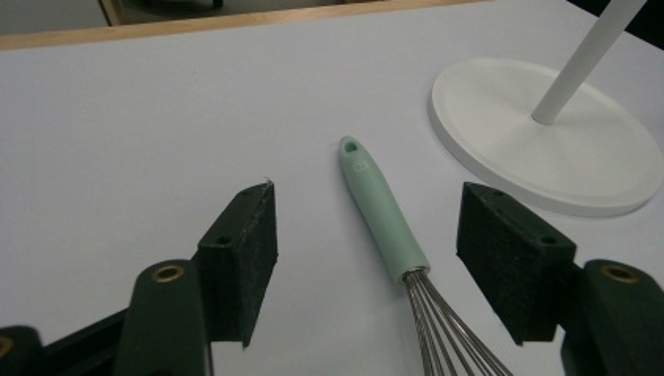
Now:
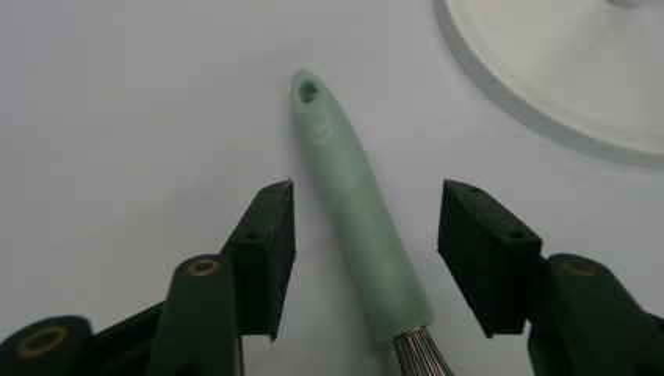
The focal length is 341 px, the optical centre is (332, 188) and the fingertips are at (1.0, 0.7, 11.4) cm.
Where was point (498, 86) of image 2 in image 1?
[471, 160]
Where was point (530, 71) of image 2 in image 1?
[490, 153]
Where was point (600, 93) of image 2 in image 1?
[535, 169]
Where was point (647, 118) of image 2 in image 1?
[572, 185]
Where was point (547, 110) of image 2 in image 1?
[502, 175]
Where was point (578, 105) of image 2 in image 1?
[522, 174]
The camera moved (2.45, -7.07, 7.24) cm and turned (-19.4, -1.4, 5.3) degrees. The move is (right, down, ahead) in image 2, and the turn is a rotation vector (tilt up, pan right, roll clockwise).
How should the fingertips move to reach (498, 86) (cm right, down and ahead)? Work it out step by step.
In image 1: (471, 160)
Lens distortion: small
Without the rotation = (471, 160) rotated by (19.4, 1.4, -5.3) degrees = (486, 19)
Shift in y = 19 - 86 = -67 px
Pixels from centre = 19 - 188 = -169 px
Depth = (focal length * move down - pixels from centre * move ahead) / shift = (341 * (-7.07) - (-169) * 7.24) / (-67) = (-2410.87 - (-1223.56)) / (-67) = -1187.31 / (-67) = 17.7 cm
Right of the camera = (x - centre x) * depth / focal length = (498 - 332) * 17.7 / 341 = 8.6 cm
Down from the camera = (y - centre y) * depth / focal length = (86 - 188) * 17.7 / 341 = -5.3 cm
From the fingertips = (right, down, depth) - fingertips = (8.6, -5.3, 17.7) - (1.0, 0.7, 11.4) = (7.6, -6.0, 6.3) cm
Between the fingers? no
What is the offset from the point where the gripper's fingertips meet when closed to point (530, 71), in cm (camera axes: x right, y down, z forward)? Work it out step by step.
In image 1: (490, 153)
Lens distortion: small
Without the rotation = (490, 153) rotated by (19.4, 1.4, -5.3) degrees = (508, 8)
Shift in y = 8 - 71 = -63 px
Pixels from centre = 8 - 188 = -180 px
Depth = (focal length * move down - pixels from centre * move ahead) / shift = (341 * (-7.07) - (-180) * 7.24) / (-63) = (-2410.87 - (-1303.2)) / (-63) = -1107.67 / (-63) = 17.6 cm
Right of the camera = (x - centre x) * depth / focal length = (530 - 332) * 17.6 / 341 = 10.2 cm
Down from the camera = (y - centre y) * depth / focal length = (71 - 188) * 17.6 / 341 = -6.0 cm
From the fingertips = (right, down, depth) - fingertips = (10.2, -6.0, 17.6) - (1.0, 0.7, 11.4) = (9.2, -6.7, 6.2) cm
Between the fingers? no
